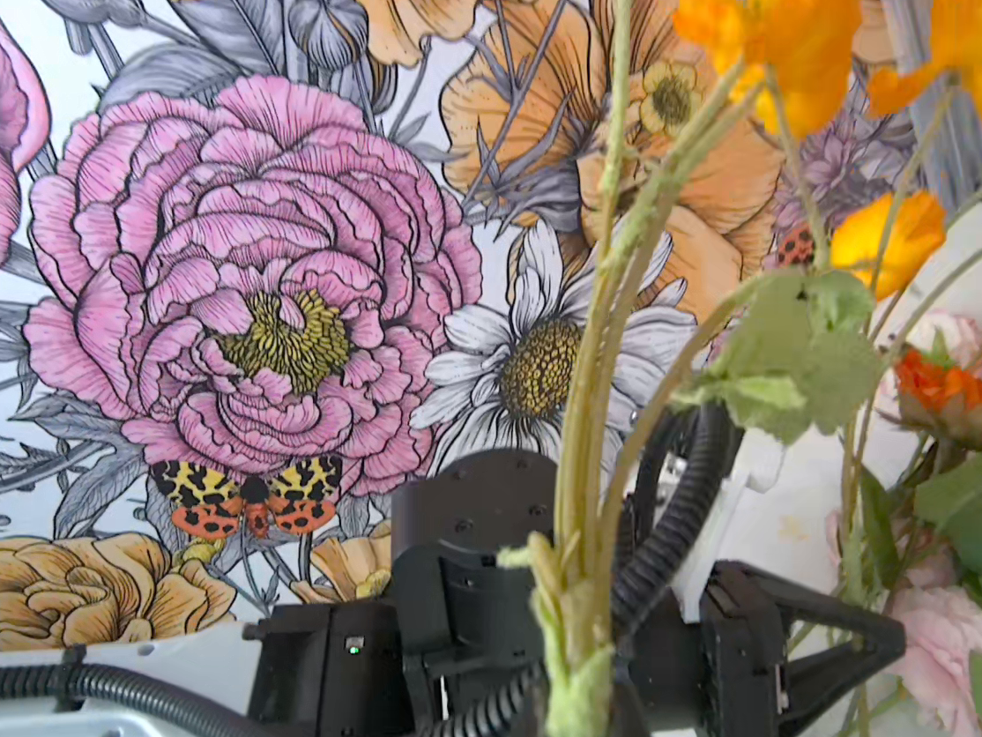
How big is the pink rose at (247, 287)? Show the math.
Physical size ≈ 31.7 cm
Edge pixels: (217, 468), (282, 78)
Size in pixels = √((282 − 217)² + (468 − 78)²) = 395 px
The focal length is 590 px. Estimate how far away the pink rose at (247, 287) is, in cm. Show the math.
Depth = focal length × physical size ÷ size in pixels = 590 × 31.7 ÷ 395 = 47.3 cm
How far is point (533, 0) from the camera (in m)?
0.446
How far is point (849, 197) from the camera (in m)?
0.600
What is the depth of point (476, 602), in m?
0.218
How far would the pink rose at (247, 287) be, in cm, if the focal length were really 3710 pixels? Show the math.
Depth = focal length × physical size ÷ size in pixels = 3710 × 31.7 ÷ 395 = 297.7 cm
